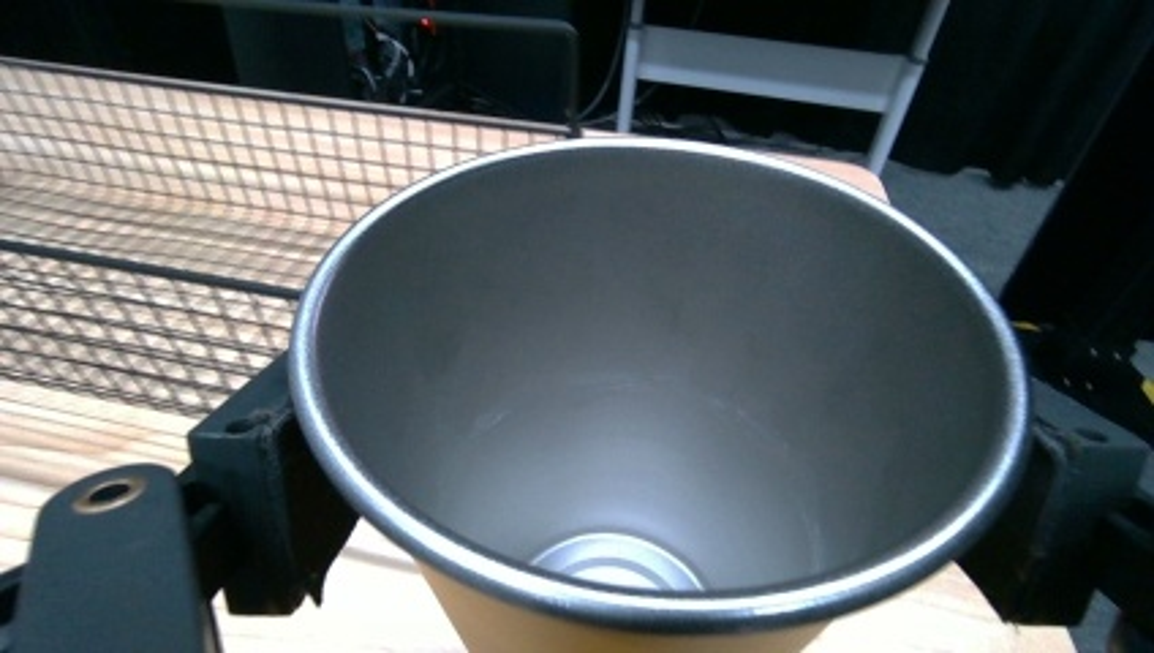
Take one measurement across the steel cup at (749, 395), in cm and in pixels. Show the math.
True size ≈ 7.7 cm
Endpoints: (292, 395), (1027, 395)
Apparent size = 1027 - 292 = 735 px
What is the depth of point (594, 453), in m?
0.133
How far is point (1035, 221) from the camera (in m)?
1.649
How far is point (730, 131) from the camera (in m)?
1.999
